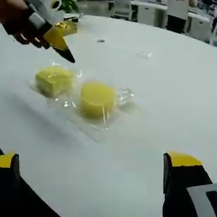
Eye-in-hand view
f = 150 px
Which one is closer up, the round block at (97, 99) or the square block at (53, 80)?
The round block
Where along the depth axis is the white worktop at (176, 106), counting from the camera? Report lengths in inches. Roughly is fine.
~14 in
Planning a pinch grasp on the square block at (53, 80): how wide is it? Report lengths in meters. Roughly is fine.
~0.10 m
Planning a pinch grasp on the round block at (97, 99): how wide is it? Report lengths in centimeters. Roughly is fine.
~8 cm
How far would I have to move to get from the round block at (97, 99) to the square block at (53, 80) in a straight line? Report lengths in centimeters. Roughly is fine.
~13 cm
